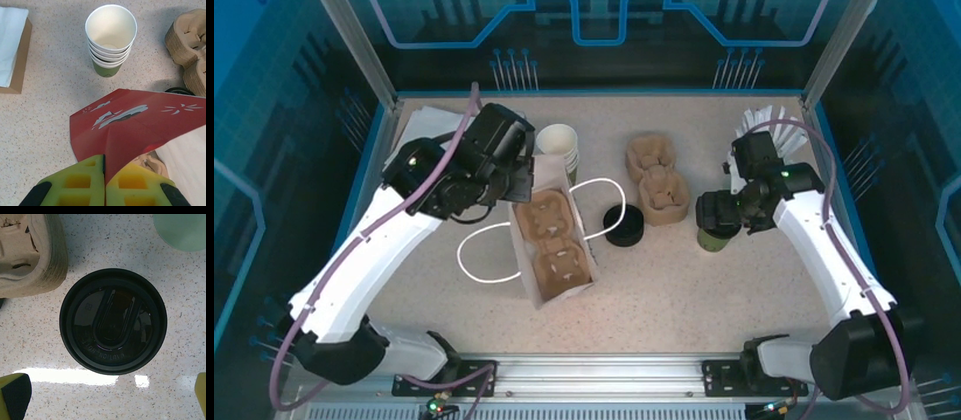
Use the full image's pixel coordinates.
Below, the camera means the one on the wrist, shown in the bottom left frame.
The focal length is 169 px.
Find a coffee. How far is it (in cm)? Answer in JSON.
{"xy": [113, 321], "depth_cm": 12.6}
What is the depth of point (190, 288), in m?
0.239
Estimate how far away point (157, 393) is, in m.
0.258
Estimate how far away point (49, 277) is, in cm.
16.4
